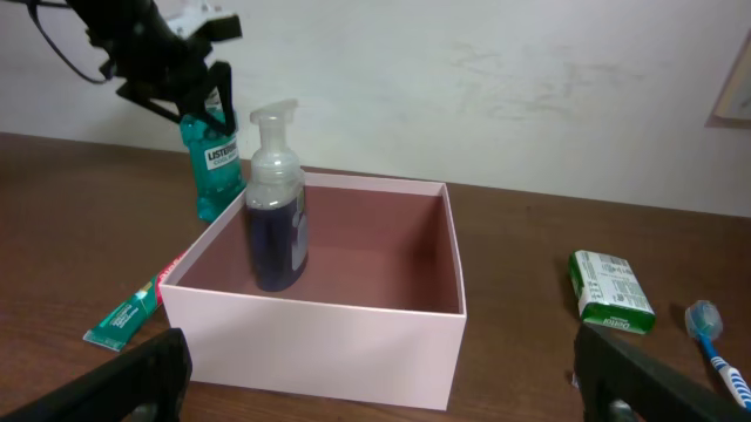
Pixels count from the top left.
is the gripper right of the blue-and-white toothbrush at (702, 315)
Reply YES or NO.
NO.

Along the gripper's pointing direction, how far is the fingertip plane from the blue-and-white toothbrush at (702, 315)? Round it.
Around 0.20 m forward.

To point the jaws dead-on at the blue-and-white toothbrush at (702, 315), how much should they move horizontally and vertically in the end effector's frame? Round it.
Go 0.29 m right and 0.15 m down.

